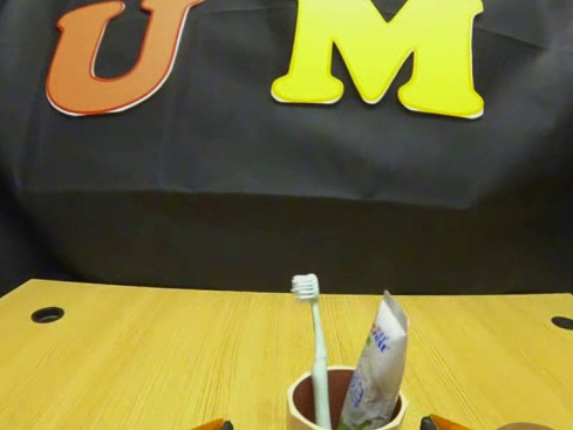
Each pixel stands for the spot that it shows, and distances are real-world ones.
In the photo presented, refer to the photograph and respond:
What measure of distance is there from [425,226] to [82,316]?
21.63 inches

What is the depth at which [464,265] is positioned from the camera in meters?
0.59

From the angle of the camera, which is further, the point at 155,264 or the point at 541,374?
the point at 155,264

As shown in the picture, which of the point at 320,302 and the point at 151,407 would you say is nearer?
the point at 151,407

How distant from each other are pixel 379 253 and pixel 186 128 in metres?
0.39

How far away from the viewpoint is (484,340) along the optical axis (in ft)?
1.39

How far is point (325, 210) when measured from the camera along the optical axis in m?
0.58

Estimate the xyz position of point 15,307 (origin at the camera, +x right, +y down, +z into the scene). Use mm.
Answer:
(-437, 139, 464)

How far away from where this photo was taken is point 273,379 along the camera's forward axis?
352 mm

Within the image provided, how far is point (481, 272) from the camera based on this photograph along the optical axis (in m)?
0.59

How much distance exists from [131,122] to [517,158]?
0.64 metres

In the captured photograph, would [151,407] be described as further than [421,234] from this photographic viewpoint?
No

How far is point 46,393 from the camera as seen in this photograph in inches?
11.06

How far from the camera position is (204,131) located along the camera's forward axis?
0.57 m

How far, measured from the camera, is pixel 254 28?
0.57 meters

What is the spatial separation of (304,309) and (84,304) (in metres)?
0.34

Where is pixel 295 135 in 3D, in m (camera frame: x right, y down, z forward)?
(0.012, -0.141, 0.571)

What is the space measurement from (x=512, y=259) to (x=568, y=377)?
0.989 feet

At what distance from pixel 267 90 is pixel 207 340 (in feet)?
1.40

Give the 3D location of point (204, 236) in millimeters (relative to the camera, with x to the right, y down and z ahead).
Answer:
(-131, 35, 589)

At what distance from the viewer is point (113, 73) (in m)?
0.56
